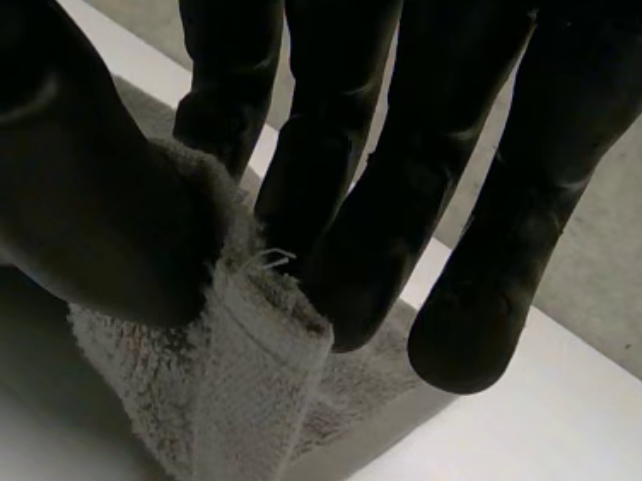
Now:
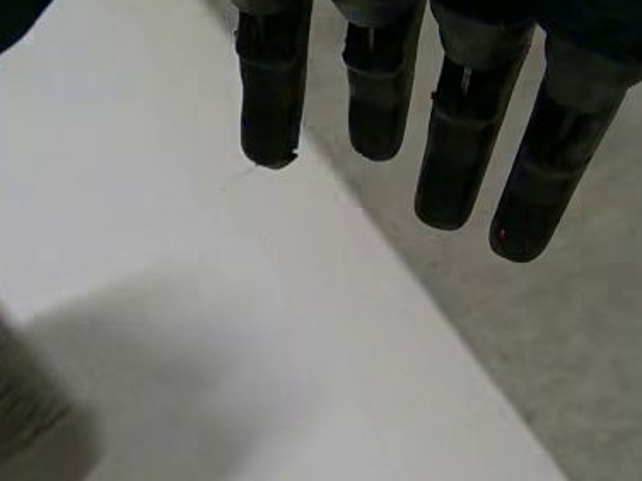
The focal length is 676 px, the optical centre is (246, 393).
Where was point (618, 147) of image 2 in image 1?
out of view
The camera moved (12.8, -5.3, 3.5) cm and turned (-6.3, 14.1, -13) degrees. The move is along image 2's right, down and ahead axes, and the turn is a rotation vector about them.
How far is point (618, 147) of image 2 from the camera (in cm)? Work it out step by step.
In image 1: out of view, so can't triangulate
Depth by eye ≈ 50.1 cm
